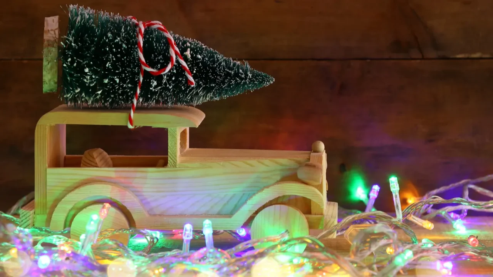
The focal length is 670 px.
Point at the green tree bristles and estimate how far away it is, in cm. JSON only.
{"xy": [119, 66], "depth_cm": 38.1}
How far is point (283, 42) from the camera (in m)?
0.478
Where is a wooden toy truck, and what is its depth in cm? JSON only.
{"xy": [176, 181], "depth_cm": 39.7}
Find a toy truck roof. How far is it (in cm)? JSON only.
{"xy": [121, 116], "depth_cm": 38.6}
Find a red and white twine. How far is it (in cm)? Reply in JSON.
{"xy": [150, 69], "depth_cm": 37.9}
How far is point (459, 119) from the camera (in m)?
0.484
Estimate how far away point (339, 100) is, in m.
0.485
